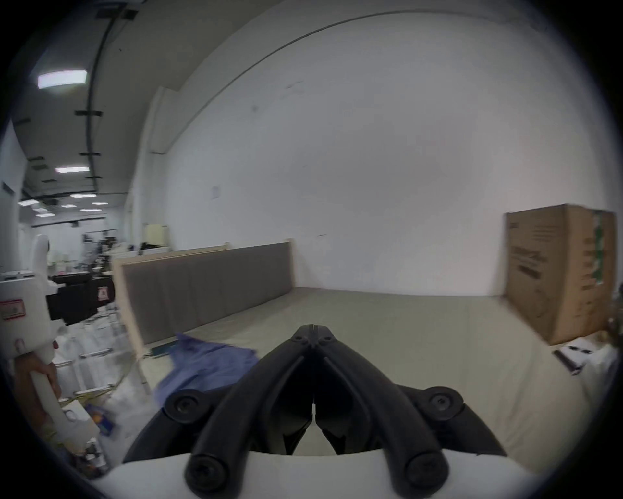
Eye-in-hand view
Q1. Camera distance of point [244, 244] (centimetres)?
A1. About 178.2 centimetres

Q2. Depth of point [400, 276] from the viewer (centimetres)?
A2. About 105.9 centimetres

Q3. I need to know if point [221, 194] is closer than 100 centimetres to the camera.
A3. No

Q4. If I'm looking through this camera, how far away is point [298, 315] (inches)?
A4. About 35.1 inches

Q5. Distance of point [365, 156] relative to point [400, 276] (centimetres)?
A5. About 81.3 centimetres

